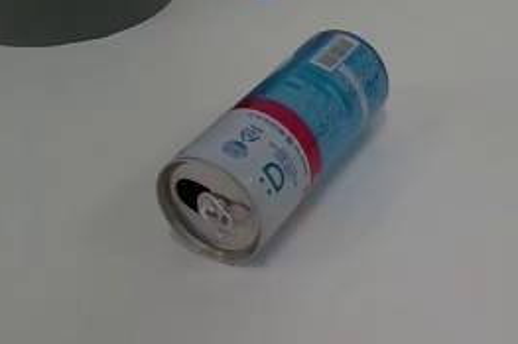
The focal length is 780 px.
(1) Please report the distance between the lens and the can @ column 278, row 140.
Solution: approximately 328 mm
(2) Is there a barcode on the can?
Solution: Yes, near its base
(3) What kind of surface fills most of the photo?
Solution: It is a plain, smooth, whitish-grey surface.
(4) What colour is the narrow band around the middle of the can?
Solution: Red or pinkish red
(5) For a two-finger grasp, how wide is the can @ column 278, row 140?
Solution: approximately 53 mm
